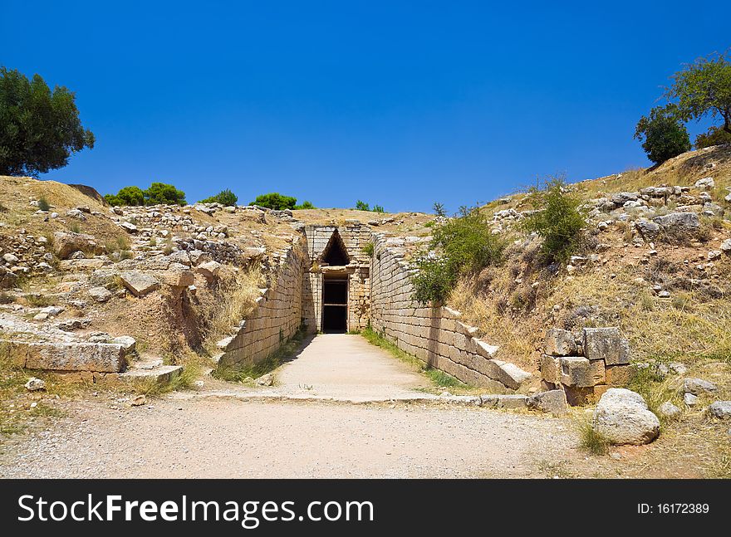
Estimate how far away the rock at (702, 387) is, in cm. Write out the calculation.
Edges: (682, 386), (716, 386)
Real span ~ 35.4 cm
Span in the image = 716 - 682 = 34 px
Focal length ~ 430 px
Depth = focal length * real span / span in the image = 430 * 35.4 / 34 = 447.7 cm
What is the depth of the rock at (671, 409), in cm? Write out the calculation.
Edges: (658, 409), (681, 410)
Real span ~ 22.5 cm
Span in the image = sqrt((681 - 658)**2 + (410 - 409)**2) = 23 px
Depth = focal length * real span / span in the image = 430 * 22.5 / 23 = 420.7 cm
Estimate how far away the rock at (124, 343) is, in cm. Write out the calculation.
Edges: (113, 338), (133, 352)
Real span ~ 33.9 cm
Span in the image = sqrt((133 - 113)**2 + (352 - 338)**2) = 24 px
Depth = focal length * real span / span in the image = 430 * 33.9 / 24 = 607.4 cm
